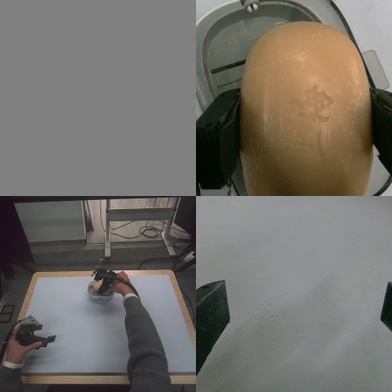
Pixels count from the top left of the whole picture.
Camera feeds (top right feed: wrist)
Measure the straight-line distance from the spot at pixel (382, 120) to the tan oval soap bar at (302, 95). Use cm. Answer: 3.4 cm
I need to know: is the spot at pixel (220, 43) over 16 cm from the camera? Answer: Nope
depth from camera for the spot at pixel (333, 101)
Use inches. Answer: 3.1 in
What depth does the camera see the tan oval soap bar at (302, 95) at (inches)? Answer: 3.0 in
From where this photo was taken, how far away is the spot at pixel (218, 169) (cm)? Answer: 7.0 cm
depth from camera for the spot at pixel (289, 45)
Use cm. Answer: 8.3 cm
